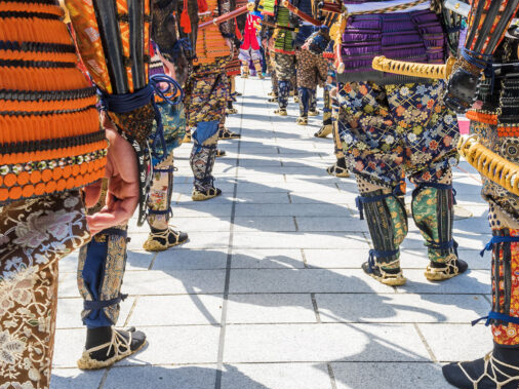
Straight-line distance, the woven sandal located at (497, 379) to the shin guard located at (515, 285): 0.8ft.
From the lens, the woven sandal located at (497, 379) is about 7.2ft away.
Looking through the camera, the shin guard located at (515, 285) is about 7.2ft away.
